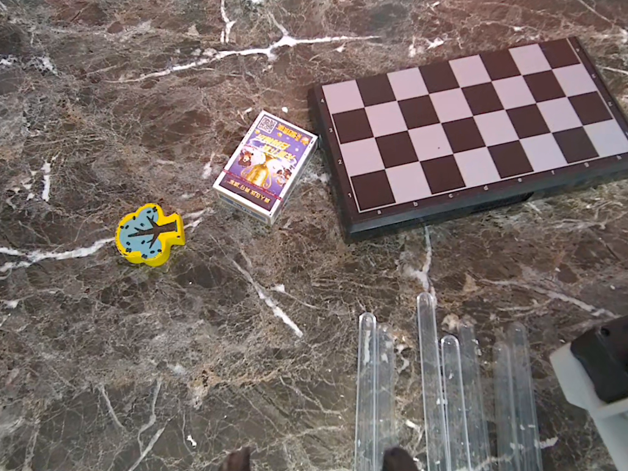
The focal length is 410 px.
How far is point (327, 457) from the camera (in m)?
0.299
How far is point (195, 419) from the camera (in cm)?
30.8
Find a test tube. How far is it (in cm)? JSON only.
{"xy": [427, 305], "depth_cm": 33.8}
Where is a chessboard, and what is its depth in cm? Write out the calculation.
Position in the image: (456, 137)
Edge pixels: (330, 164), (612, 99)
Span in pixels = √((612 - 330)² + (164 - 99)²) = 289 px
Actual span ≈ 27.7 cm
Depth = focal length × actual span / span in pixels = 410 × 27.7 / 289 = 39.3 cm
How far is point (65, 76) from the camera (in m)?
0.425
